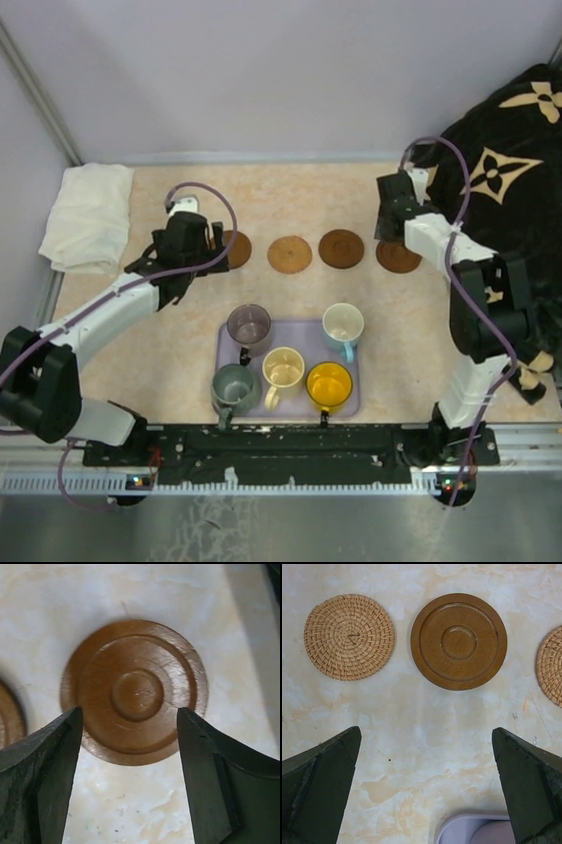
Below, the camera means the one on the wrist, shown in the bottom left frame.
How far are the tips of the gripper jaws from the end coaster seen at [136, 694]? Tell me briefly.
Answer: Something like 6.1 cm.
